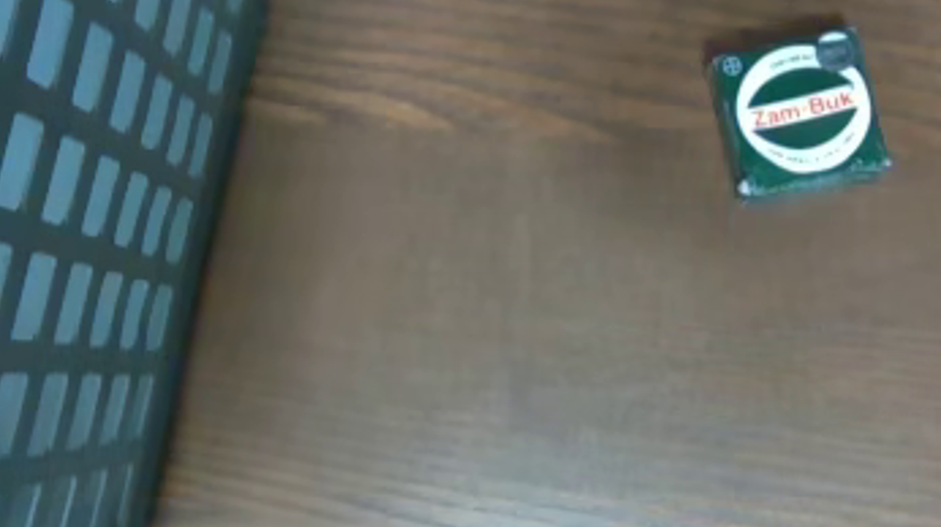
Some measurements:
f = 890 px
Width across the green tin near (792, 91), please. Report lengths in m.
about 0.065m
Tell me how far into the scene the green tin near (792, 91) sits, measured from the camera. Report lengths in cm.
about 37.6cm
